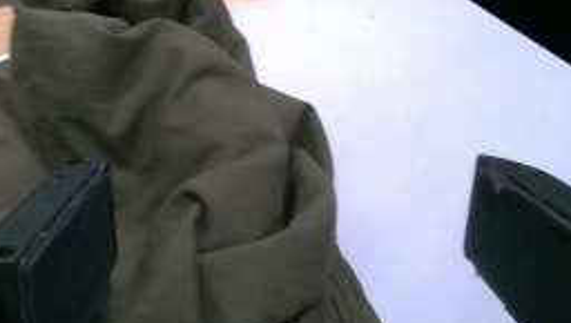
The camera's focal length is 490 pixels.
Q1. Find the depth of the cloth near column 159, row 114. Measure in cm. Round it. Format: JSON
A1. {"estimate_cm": 13}

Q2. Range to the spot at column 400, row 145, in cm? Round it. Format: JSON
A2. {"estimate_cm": 31}

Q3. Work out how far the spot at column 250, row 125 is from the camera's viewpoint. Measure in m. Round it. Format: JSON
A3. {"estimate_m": 0.13}

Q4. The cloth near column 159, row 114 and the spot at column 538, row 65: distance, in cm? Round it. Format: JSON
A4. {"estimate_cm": 37}

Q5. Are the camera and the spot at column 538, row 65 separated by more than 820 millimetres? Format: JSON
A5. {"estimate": false}

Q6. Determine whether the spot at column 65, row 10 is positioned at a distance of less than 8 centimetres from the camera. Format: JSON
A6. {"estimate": false}

